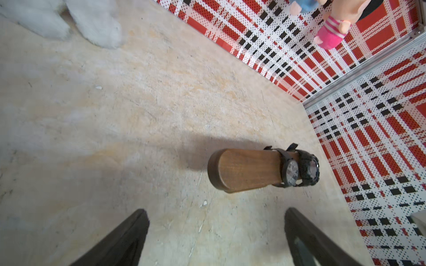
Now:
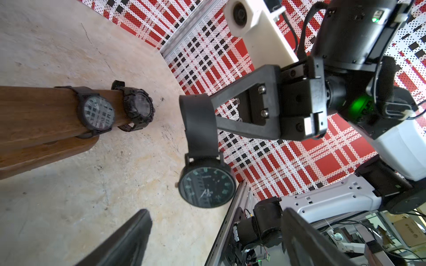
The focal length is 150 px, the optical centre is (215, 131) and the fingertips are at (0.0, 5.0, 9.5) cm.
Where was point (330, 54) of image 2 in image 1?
out of view
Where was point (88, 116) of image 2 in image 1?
[287, 174]
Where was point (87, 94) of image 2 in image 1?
[289, 158]
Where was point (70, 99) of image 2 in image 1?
[278, 159]
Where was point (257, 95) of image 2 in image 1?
out of view
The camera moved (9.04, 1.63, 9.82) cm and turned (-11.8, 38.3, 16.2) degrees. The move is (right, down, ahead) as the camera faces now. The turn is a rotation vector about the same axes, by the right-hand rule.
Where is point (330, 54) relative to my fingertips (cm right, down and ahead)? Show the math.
Match in image 1: out of view, so can't triangulate
Depth ≈ 16.5 cm
Right of the camera ≈ 12.7 cm
Down from the camera ≈ -8.0 cm
From the fingertips = (right, down, depth) - fingertips = (12.7, -8.0, 16.5) - (0.0, 5.0, 9.5) = (12.7, -13.0, 7.0) cm
Is that point where the fingertips would close? no
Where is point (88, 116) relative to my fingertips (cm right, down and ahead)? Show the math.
Match in image 1: (287, 174)
Lens distortion: small
Without the rotation = (287, 174) rotated by (11.8, -38.3, -16.2) degrees = (186, 133)
Shift in x = 186 - 88 = 98 px
Pixels from centre = 186 - 215 = -29 px
Depth = (focal length · move right - pixels from centre · move ahead) / shift = (150 · 9.04 - (-29) · 9.82) / 98 = (1356 - (-284.78)) / 98 = 1640.78 / 98 = 16.7 cm
Right of the camera = (x - centre x) · depth / focal length = (88 - 215) · 16.7 / 150 = -14.1 cm
Down from the camera = (y - centre y) · depth / focal length = (116 - 131) · 16.7 / 150 = -1.7 cm
From the fingertips = (right, down, depth) - fingertips = (-14.1, -1.7, 16.7) - (0.0, 5.0, 9.5) = (-14.1, -6.7, 7.2) cm
Is that point where the fingertips would close? no
